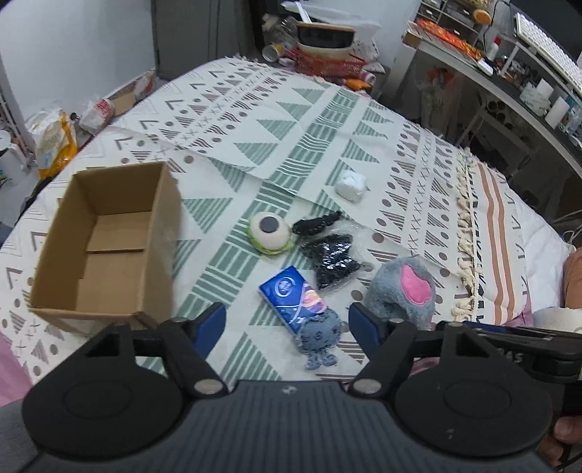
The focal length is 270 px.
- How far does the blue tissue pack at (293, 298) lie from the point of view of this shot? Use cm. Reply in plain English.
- From the viewpoint of this photo, the blue tissue pack at (293, 298) is 30.1 centimeters away.
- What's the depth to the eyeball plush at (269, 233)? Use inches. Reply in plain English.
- Relative to the camera, the eyeball plush at (269, 233) sits at a depth of 13.2 inches.
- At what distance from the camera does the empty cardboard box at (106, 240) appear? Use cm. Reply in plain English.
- The empty cardboard box at (106, 240) sits 32.9 centimeters from the camera.
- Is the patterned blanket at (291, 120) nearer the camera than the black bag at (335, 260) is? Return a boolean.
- false
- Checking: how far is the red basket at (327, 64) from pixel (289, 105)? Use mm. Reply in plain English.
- Taking depth into account, the red basket at (327, 64) and pixel (289, 105) are 206 millimeters apart.
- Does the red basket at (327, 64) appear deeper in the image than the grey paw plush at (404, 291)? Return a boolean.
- true
